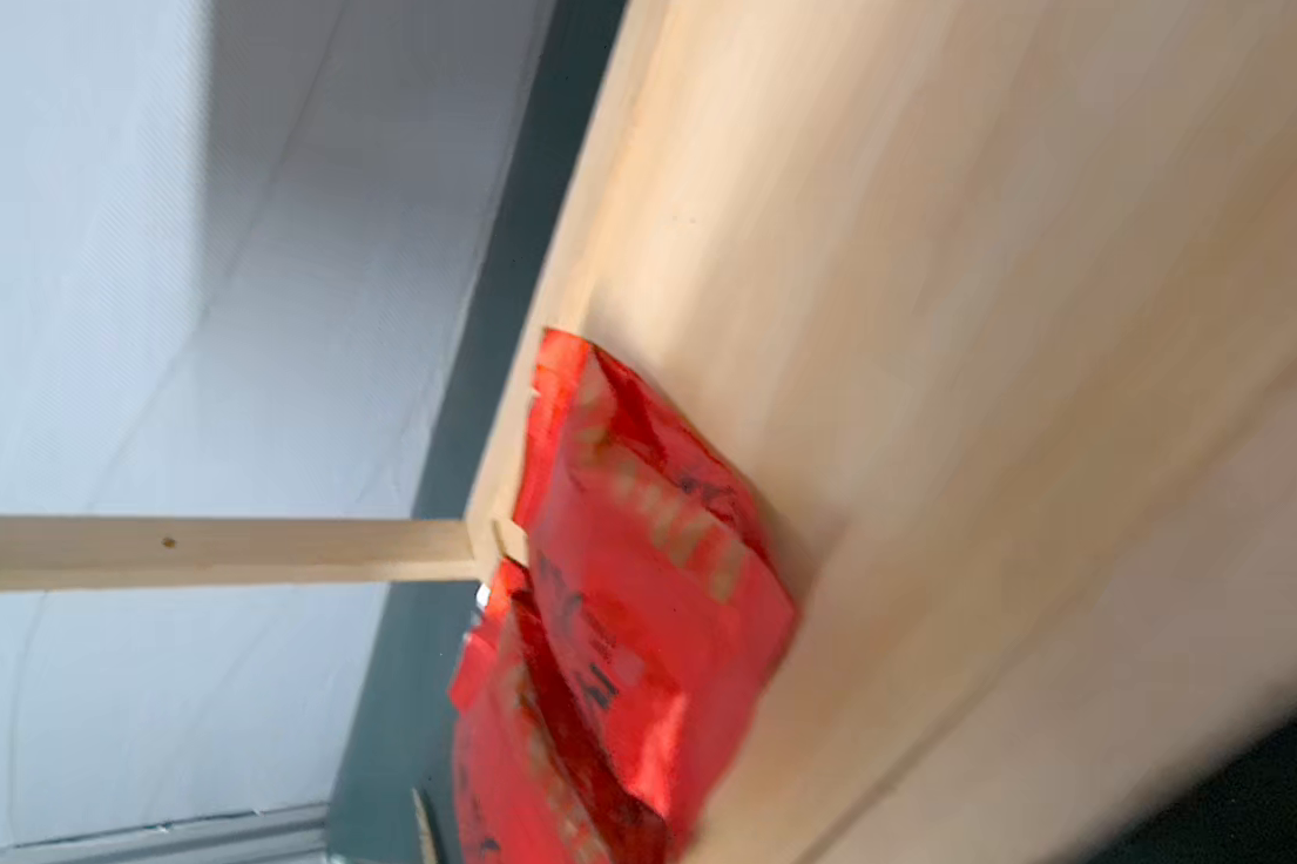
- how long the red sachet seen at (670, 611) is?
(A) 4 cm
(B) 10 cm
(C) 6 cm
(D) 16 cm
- B
